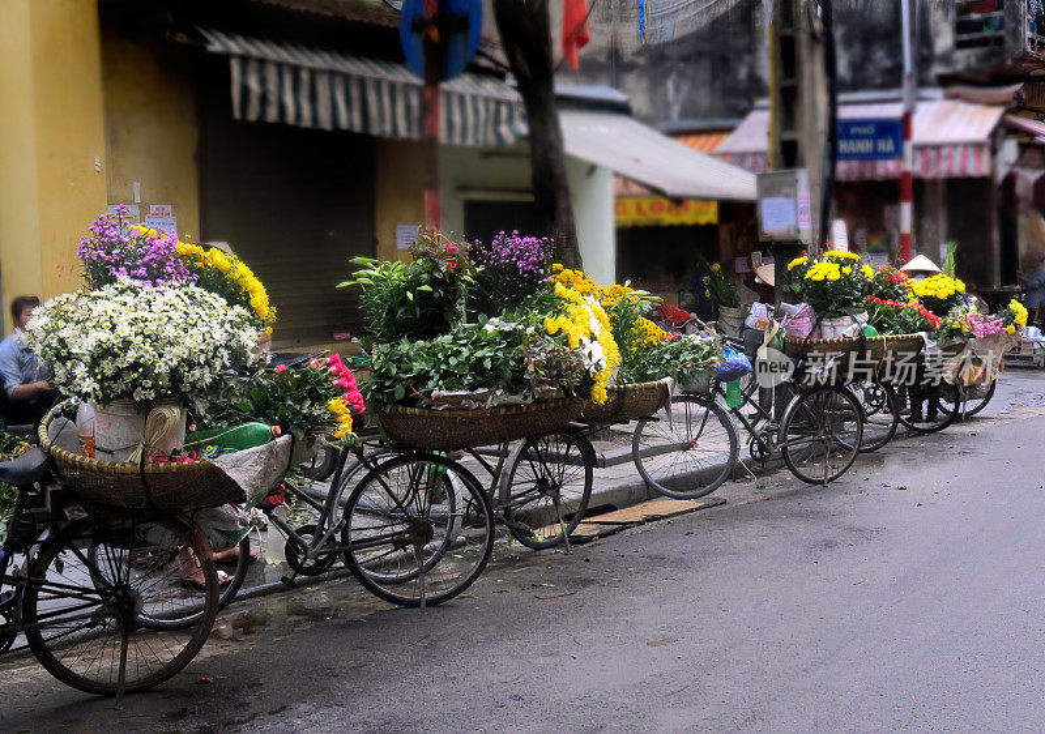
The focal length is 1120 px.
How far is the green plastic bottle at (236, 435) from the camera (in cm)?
466.8
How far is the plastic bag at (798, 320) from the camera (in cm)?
871.9
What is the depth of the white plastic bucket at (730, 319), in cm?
978.9
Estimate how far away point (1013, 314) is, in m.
10.938
